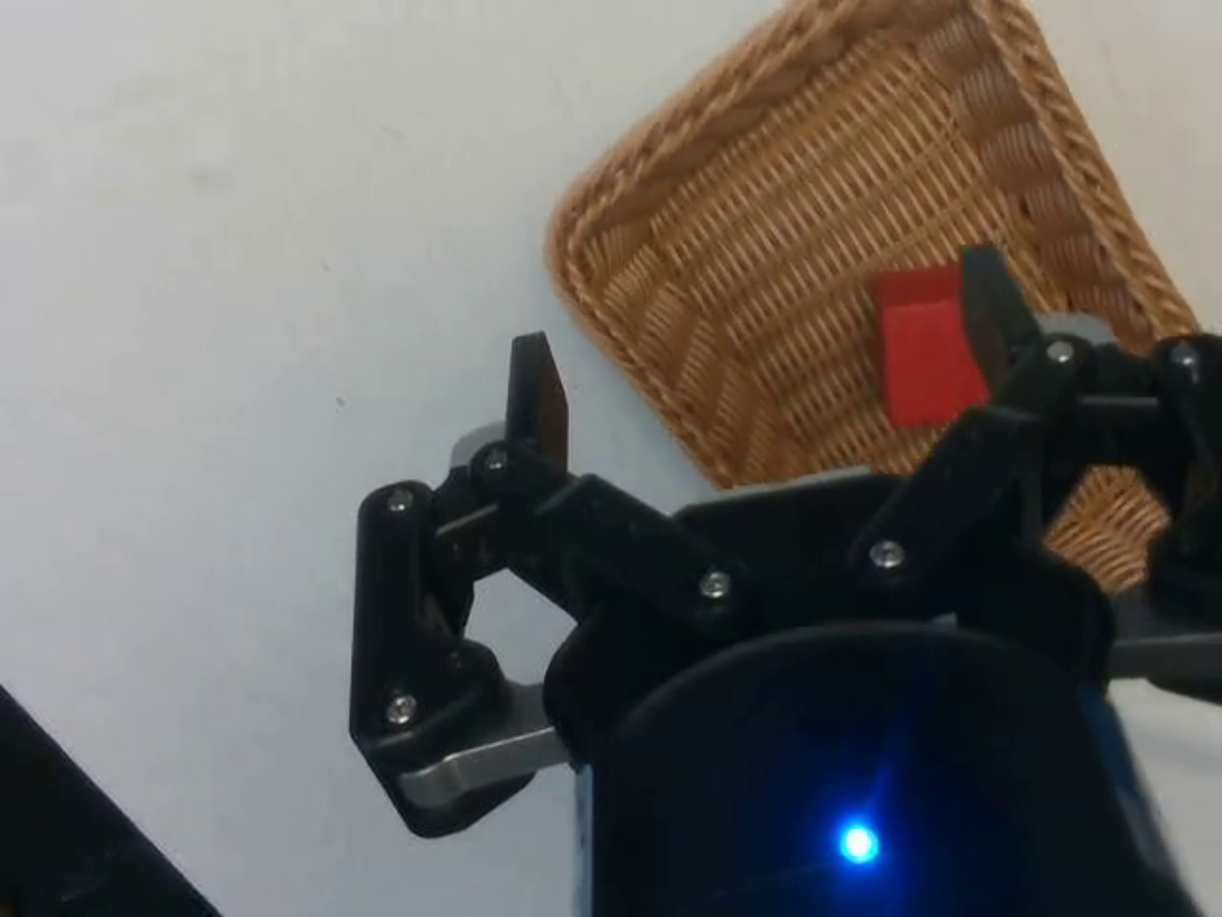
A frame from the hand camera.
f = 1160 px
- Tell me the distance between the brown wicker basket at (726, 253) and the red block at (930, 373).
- 10.2 centimeters
